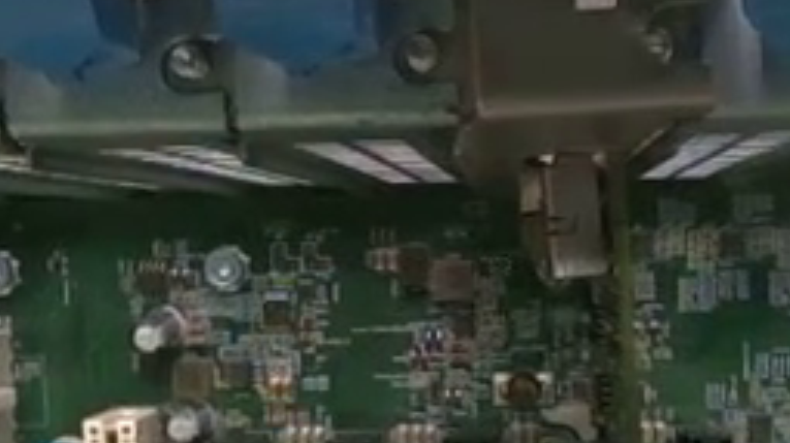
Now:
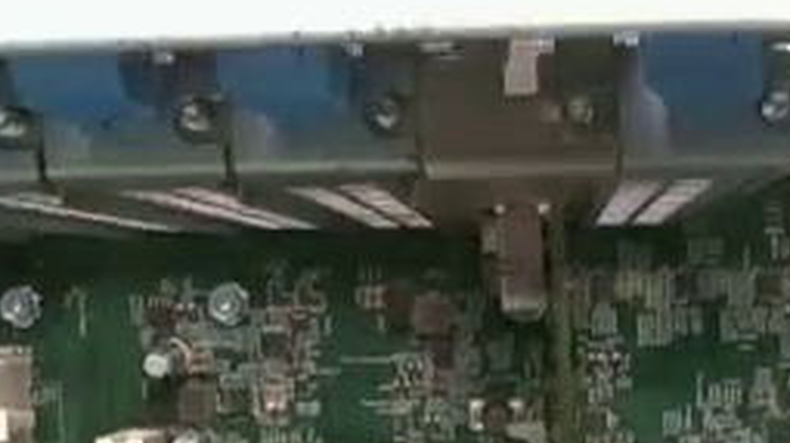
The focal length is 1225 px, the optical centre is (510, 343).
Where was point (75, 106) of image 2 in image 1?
[41, 51]
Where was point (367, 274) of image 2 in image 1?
[379, 235]
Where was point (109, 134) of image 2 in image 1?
[84, 84]
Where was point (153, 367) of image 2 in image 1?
[144, 339]
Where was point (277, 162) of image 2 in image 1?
[287, 116]
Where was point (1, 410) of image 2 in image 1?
out of view
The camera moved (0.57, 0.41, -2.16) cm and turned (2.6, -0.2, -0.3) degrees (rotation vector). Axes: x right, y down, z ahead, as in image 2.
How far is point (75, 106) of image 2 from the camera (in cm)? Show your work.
In image 1: (41, 51)
Lens distortion: small
Corrected for the turn = (41, 51) rotated by (-2.6, 0.2, 0.3) degrees = (52, 107)
Shift in x = 52 - 75 = -23 px
Pixels from centre = 52 - 510 = -458 px
Depth = (focal length · move right - pixels from centre · move ahead) / shift = (1225 · 0.57 - (-458) · (-2.16)) / (-23) = (698.25 - 989.28) / (-23) = -291.03 / (-23) = 12.7 cm
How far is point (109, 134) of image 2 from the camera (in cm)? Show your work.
In image 1: (84, 84)
Lens distortion: small
Corrected for the turn = (84, 84) rotated by (-2.6, 0.2, 0.3) degrees = (94, 140)
Shift in x = 94 - 109 = -15 px
Pixels from centre = 94 - 510 = -416 px
Depth = (focal length · move right - pixels from centre · move ahead) / shift = (1225 · 0.57 - (-416) · (-2.16)) / (-15) = (698.25 - 898.56) / (-15) = -200.31 / (-15) = 13.4 cm
